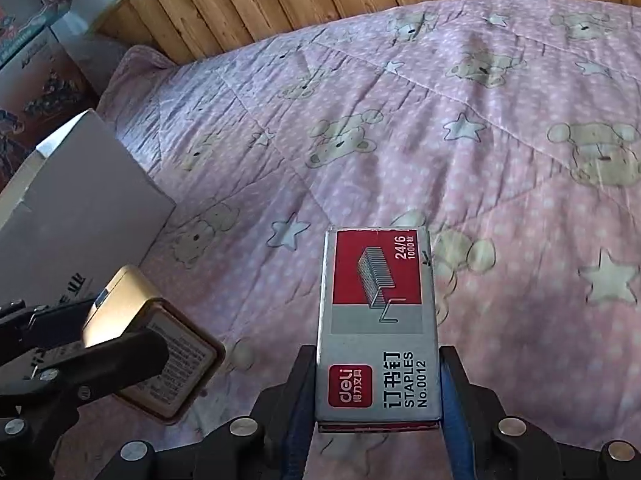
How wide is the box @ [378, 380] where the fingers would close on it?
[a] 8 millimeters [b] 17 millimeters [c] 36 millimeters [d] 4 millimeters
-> [c] 36 millimeters
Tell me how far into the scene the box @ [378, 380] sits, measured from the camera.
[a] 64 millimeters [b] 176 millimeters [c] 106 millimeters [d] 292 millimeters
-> [c] 106 millimeters
